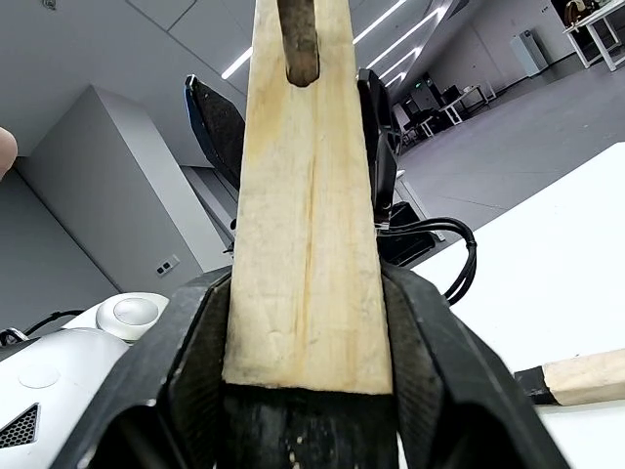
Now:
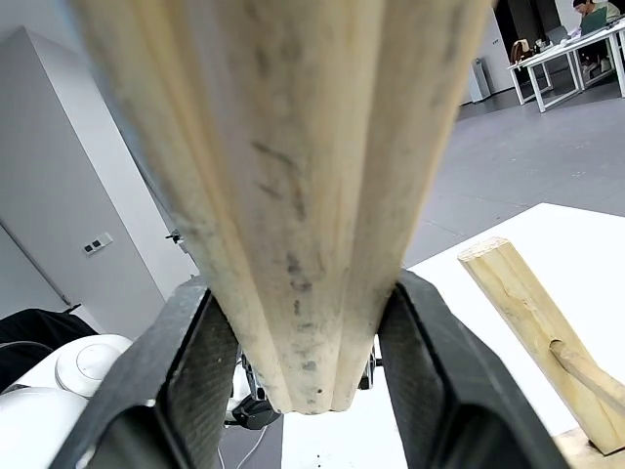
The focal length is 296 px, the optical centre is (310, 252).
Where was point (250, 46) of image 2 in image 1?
out of view
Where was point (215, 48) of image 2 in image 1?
out of view
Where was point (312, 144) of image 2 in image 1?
out of view
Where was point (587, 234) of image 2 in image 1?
out of view
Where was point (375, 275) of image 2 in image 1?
moved
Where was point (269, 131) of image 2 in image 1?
out of view
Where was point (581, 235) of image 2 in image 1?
out of view
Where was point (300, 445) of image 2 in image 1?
hidden
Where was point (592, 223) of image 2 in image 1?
out of view
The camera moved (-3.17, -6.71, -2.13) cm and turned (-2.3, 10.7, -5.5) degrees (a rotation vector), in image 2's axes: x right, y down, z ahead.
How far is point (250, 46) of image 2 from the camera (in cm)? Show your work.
Same point in image 1: out of view, so can't triangulate
Depth by eye ~ 3.5 cm
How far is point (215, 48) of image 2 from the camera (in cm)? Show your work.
Same point in image 1: out of view, so can't triangulate
Depth by eye ~ 3.6 cm
